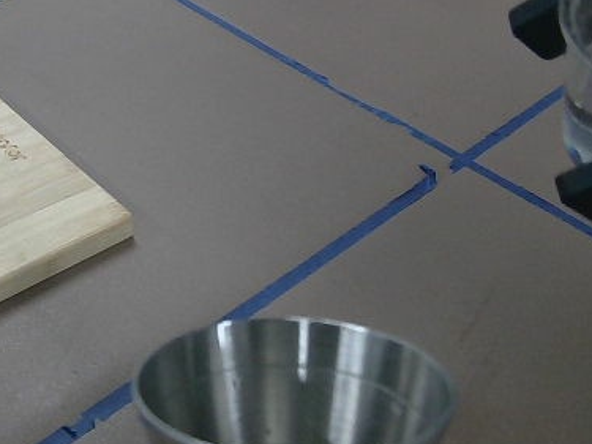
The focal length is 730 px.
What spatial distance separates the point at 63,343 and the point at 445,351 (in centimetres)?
20.4

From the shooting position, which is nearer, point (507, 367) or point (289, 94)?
point (507, 367)

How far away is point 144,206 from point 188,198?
3.0 cm

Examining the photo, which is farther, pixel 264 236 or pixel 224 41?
pixel 224 41

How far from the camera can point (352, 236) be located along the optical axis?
0.47 m

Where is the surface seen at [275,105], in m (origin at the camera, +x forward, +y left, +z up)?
(0.572, 0.016, 0.091)

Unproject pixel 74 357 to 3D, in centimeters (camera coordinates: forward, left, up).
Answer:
(36.4, 11.2, -6.9)

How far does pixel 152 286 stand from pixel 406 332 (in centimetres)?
14.4

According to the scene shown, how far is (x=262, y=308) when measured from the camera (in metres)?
0.41

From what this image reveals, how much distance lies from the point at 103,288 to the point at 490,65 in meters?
0.42

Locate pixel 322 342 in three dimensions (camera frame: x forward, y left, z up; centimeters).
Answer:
(14.3, -0.5, -2.3)

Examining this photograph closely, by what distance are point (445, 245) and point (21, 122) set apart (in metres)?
0.29

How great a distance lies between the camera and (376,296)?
1.416 feet

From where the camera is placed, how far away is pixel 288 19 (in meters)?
0.69

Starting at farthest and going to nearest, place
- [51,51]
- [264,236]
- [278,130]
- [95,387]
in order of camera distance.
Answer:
[51,51]
[278,130]
[264,236]
[95,387]

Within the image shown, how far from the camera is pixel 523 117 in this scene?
2.004 ft

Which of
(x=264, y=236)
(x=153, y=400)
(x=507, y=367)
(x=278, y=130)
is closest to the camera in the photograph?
(x=153, y=400)

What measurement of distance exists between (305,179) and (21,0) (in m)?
0.33

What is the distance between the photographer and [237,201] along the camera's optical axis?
0.48 metres

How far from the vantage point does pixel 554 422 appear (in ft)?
1.26

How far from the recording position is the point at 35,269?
0.39m

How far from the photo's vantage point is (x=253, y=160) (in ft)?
1.69

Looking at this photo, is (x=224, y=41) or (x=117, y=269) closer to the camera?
(x=117, y=269)
